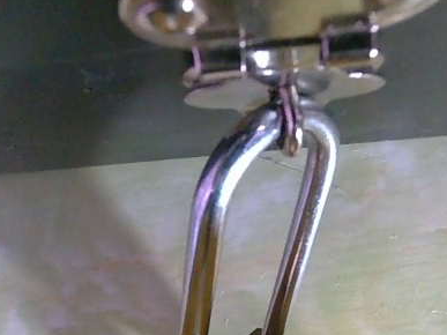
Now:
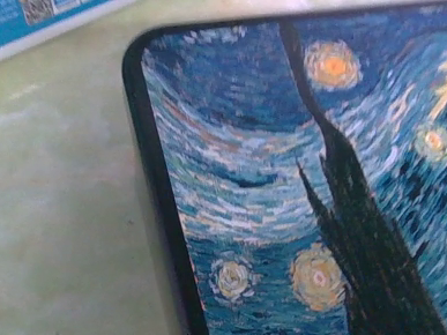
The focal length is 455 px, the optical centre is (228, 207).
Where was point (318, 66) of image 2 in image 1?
out of view
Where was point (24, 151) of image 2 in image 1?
out of view
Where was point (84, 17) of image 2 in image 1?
out of view
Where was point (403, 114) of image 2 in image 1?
out of view
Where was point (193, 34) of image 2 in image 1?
out of view
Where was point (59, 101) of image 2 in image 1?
out of view
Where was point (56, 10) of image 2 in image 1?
out of view
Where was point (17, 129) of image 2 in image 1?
out of view
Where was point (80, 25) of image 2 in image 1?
out of view
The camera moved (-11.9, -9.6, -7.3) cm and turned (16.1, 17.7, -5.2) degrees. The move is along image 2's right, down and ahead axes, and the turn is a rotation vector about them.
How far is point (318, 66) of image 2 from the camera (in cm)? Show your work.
Match in image 1: out of view, so can't triangulate
Depth by eye ≈ 13.1 cm
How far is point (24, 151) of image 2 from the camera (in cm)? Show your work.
Match in image 1: out of view, so can't triangulate
Depth by eye ≈ 19.6 cm
